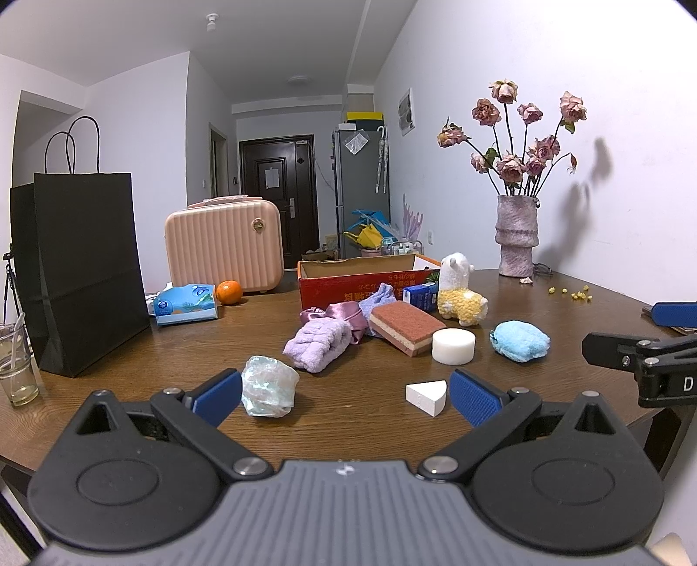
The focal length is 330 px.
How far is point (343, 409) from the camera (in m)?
0.330
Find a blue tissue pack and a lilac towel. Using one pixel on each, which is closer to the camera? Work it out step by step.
Blue tissue pack: pixel (187, 303), depth ~ 60.3 cm
Lilac towel: pixel (320, 341), depth ~ 41.5 cm
Depths: 41.5 < 60.3
Closer: lilac towel
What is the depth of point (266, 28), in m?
2.166
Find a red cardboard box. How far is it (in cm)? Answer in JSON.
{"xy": [325, 284], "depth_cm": 64.3}
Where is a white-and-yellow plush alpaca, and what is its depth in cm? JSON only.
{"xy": [461, 303], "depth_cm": 52.9}
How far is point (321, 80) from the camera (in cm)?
365.5
